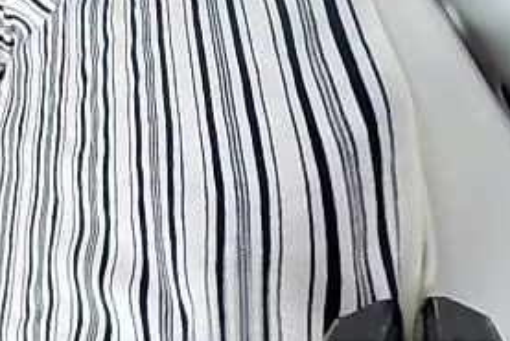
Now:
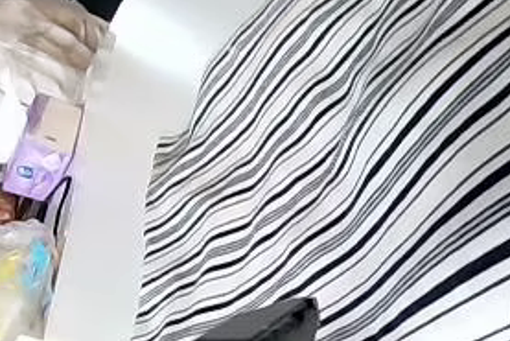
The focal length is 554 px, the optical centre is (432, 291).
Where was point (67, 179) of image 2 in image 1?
out of view
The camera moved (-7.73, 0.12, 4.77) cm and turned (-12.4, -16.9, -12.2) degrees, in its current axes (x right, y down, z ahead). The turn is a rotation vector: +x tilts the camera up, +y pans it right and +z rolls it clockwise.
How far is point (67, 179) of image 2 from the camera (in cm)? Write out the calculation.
Match in image 1: out of view, so can't triangulate
Estimated depth ≈ 76.3 cm
